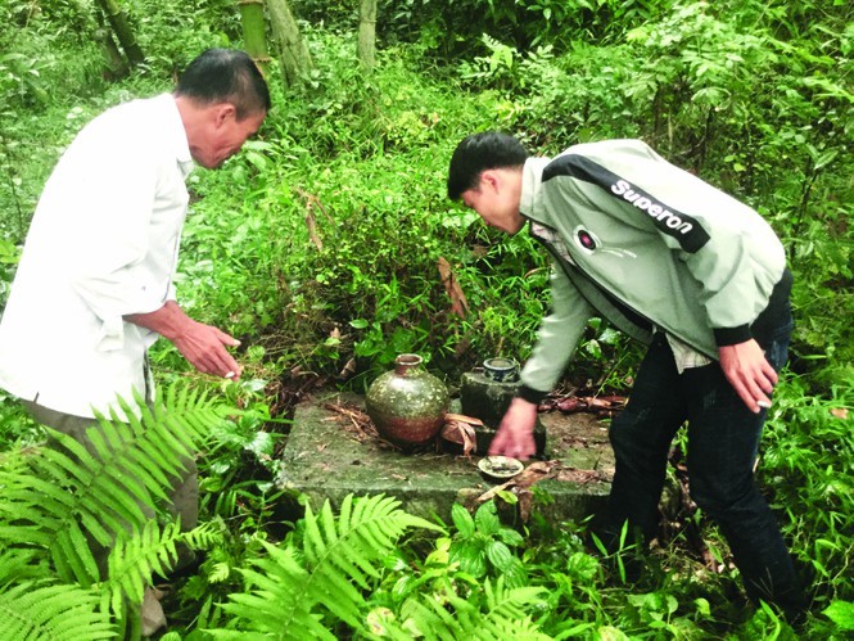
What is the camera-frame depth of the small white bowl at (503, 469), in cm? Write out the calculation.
Edges: (477, 463), (521, 473)
Real span across the view: about 21.1 cm
Span in the image = sqrt((521 - 477)^2 + (473 - 463)^2) = 45 px
Focal length: about 680 px
Distance from the camera = focal length * real span / span in the image = 680 * 21.1 / 45 = 318.8 cm
